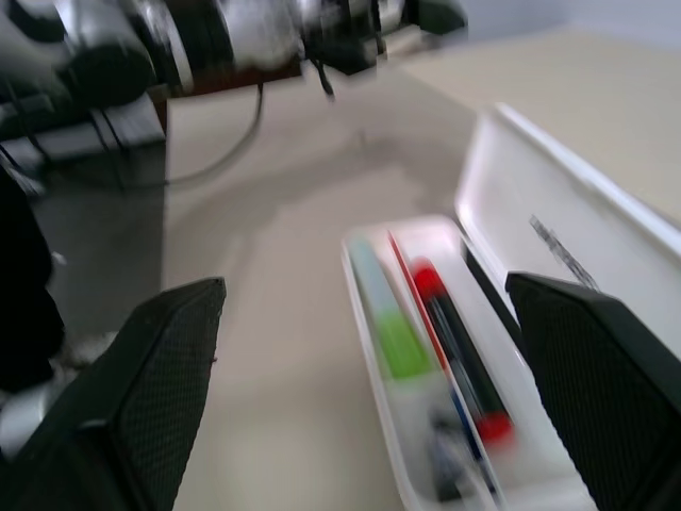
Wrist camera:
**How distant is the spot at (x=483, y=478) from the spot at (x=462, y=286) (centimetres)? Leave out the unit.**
13.2

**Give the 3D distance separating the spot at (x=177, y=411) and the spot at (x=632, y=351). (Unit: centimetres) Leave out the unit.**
7.2

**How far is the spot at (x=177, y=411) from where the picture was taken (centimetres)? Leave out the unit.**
7.0

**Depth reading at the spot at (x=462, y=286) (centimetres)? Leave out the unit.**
28.6

